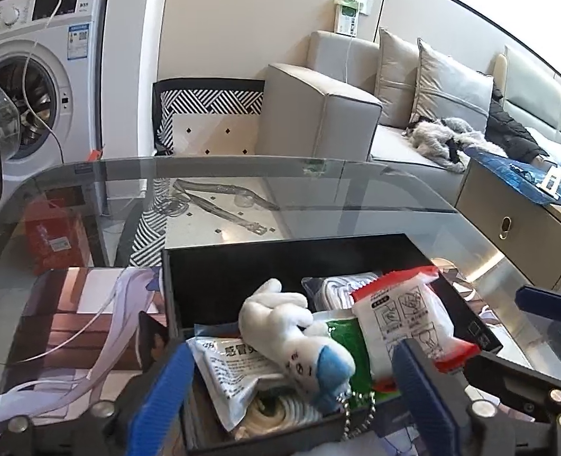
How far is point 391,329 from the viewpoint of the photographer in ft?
0.530

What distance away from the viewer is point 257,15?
1.281 meters

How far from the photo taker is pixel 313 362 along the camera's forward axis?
0.444 feet

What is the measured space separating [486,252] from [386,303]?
32.5 centimetres

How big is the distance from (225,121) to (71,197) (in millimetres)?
1266

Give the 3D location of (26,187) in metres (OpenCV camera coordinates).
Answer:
(-0.380, -0.070, 0.373)

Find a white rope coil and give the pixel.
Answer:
(279, 412)

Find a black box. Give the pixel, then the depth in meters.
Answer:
(211,275), 0.201 meters

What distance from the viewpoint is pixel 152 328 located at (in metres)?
0.157

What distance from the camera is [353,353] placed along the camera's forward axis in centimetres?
17.1

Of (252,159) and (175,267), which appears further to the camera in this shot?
(252,159)

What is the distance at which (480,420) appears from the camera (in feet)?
0.187

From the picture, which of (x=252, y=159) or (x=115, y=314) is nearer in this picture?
(x=115, y=314)

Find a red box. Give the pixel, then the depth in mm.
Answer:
[52,233], 296 mm

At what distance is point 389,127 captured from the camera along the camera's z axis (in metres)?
1.394

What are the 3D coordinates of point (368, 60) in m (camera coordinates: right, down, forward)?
(0.411, -0.812, 1.373)

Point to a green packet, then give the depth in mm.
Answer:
[348,334], 181 mm

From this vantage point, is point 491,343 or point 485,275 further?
point 485,275

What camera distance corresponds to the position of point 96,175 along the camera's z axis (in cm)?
43.0

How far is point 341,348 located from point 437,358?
0.174ft

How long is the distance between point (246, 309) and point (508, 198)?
78.4 centimetres

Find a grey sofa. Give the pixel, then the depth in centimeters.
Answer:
(319, 106), 86.9 centimeters

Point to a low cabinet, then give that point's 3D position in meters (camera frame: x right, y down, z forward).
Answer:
(533, 221), at (0.604, -0.030, 0.608)
